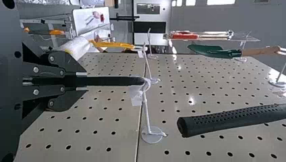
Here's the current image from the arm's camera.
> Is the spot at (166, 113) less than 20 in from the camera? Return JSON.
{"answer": true}
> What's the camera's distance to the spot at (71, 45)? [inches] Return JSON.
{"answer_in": 12.1}
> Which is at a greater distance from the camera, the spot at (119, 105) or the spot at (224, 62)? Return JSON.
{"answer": "spot at (224, 62)"}
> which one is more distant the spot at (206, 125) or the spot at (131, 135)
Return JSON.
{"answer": "spot at (131, 135)"}
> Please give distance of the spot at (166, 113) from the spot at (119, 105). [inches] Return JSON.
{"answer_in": 3.8}
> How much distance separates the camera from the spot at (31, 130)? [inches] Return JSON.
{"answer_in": 9.3}
